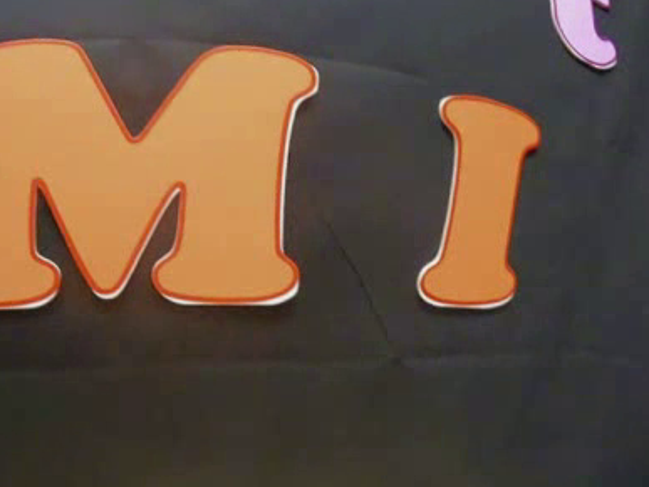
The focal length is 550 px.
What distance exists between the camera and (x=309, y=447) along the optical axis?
0.603 m

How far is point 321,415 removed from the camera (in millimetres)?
603

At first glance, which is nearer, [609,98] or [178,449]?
[178,449]

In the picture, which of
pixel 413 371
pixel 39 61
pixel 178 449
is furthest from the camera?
pixel 413 371

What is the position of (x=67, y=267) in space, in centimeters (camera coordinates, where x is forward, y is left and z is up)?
(48.8, 24.8, -1.6)

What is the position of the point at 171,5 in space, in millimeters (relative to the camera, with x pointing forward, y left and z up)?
(511, 144, 301)

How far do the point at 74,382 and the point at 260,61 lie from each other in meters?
0.431

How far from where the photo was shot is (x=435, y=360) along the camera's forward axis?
0.655m

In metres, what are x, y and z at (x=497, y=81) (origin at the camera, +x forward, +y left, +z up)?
(0.669, -0.228, 0.258)

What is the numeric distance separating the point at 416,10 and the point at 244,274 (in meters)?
0.435

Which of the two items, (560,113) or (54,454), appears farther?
(560,113)

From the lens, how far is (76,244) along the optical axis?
19.18 inches

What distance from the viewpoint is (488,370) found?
27.26 inches

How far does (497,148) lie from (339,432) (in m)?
0.458

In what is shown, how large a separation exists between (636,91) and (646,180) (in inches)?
7.11

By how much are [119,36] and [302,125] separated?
0.219 meters

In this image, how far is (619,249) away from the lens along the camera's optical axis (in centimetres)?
78.5

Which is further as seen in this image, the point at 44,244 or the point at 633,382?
the point at 633,382

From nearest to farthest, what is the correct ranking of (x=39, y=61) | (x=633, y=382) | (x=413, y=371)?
(x=39, y=61), (x=413, y=371), (x=633, y=382)

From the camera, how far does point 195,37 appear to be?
1.712ft

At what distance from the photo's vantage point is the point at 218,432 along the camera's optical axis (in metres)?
0.560

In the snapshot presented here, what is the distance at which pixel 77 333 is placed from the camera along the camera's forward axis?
0.496 meters

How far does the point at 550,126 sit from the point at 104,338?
65.5cm
